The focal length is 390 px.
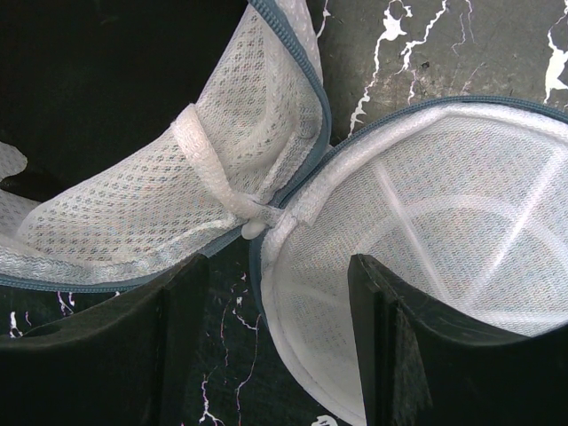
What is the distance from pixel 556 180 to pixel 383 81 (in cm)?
7.7

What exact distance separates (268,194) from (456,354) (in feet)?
0.32

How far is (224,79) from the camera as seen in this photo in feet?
0.41

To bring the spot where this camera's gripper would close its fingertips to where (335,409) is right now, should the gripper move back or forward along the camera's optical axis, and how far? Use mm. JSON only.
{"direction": "forward", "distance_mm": 29}

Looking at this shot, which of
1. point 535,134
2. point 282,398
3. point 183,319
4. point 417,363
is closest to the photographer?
point 417,363

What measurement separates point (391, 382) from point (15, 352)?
2.89 inches

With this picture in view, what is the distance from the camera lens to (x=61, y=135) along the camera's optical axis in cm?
17.4

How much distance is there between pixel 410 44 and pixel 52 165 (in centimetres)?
16.5

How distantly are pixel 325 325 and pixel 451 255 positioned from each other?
62 millimetres

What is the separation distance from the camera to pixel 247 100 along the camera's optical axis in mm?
124

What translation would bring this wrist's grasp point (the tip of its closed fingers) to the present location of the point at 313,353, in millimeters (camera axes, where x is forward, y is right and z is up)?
(26, 16, -46)

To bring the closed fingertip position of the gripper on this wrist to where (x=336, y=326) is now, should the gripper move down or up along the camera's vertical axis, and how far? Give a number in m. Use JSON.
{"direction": "down", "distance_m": 0.032}

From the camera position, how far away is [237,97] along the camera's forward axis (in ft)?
0.41

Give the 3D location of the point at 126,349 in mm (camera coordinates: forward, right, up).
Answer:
(73, -30, -26)

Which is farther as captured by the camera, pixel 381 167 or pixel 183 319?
pixel 381 167

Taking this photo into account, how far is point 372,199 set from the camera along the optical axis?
0.500 feet

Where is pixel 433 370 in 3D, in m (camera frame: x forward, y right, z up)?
(0.062, 0.025, -0.026)

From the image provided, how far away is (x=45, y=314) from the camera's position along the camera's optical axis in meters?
0.24

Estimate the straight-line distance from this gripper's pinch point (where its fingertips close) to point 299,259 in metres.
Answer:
0.02

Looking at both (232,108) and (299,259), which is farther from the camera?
(299,259)

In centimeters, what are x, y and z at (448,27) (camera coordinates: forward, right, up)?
(15.1, 6.6, 7.5)

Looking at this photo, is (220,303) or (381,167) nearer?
(381,167)

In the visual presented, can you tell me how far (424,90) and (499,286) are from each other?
8.5 centimetres

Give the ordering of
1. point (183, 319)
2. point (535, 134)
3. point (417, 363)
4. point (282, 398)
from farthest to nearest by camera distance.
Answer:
point (282, 398) → point (535, 134) → point (183, 319) → point (417, 363)

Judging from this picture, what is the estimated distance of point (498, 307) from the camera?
14.9cm

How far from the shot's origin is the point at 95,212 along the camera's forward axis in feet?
0.44

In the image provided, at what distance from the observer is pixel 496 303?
14.9cm
